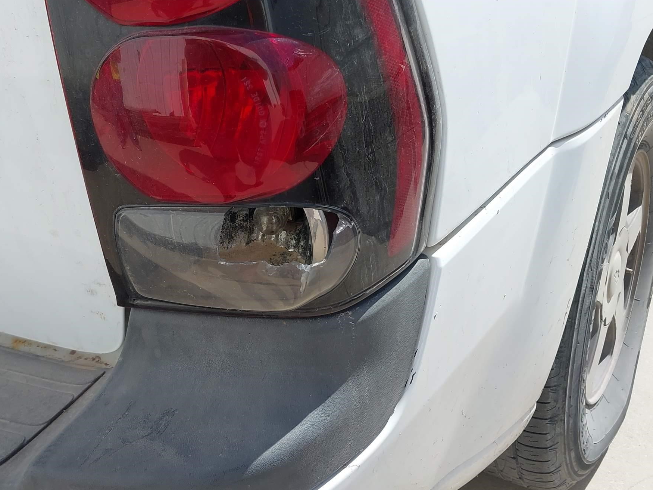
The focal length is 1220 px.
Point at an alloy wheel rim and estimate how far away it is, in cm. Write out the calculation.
Location: (617, 281)
Edges: (592, 404), (644, 152)
Apparent size = sqrt((644 - 592)**2 + (404 - 152)**2) = 257 px
Real size ~ 44.8 cm
Distance from the camera = focal length * real size / apparent size = 1220 * 44.8 / 257 = 212.7 cm
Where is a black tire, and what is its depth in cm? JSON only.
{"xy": [564, 389], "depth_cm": 182.5}
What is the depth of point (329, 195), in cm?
134.0
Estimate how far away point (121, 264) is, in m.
1.427
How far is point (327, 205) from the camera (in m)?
1.344
